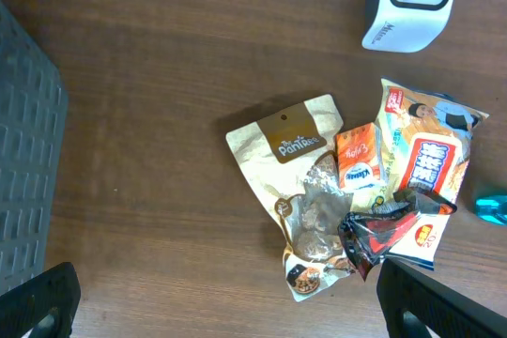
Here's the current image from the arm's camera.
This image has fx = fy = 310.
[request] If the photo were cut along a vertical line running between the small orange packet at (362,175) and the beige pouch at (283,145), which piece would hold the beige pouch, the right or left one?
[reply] Left.
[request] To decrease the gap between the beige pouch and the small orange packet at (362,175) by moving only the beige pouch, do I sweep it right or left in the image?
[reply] Right.
